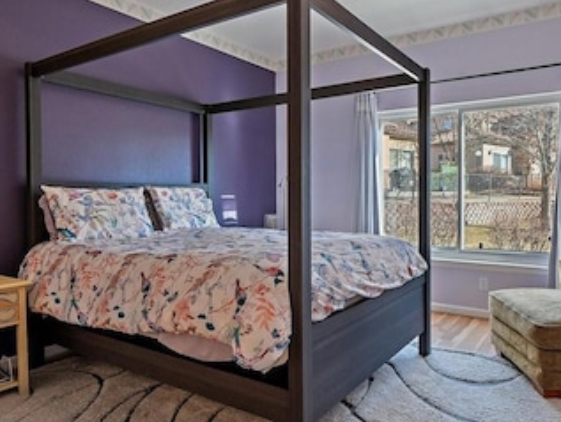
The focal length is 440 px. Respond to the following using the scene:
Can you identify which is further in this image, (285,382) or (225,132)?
(225,132)

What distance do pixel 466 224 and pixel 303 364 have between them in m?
2.91

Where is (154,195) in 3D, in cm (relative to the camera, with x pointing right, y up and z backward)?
(-97, 12, -368)

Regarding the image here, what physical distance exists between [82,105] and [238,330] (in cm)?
245

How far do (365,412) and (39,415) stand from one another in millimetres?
1661

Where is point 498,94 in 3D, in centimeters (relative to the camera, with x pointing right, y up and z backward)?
(196, 104, -375)

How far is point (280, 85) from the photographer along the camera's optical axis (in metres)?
5.31

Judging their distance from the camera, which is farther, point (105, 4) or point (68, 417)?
point (105, 4)

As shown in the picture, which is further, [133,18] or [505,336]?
[133,18]

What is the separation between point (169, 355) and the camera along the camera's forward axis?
2262mm

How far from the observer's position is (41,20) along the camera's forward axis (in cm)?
325

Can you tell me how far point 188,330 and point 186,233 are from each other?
1437 millimetres

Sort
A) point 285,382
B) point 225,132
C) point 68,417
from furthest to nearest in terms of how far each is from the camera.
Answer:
point 225,132, point 68,417, point 285,382

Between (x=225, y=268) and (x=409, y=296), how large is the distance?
1.39 meters

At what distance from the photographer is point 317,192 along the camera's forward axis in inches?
195

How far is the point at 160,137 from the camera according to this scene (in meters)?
4.04

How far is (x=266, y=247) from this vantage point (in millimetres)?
2474

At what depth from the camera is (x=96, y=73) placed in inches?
142

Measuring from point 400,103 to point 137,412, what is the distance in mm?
3455

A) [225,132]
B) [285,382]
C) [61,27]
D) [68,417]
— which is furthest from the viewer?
[225,132]

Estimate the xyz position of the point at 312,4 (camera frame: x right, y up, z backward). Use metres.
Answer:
(0.15, 0.86, -1.84)

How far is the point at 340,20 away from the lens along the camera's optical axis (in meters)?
2.03

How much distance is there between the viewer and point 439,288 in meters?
4.14
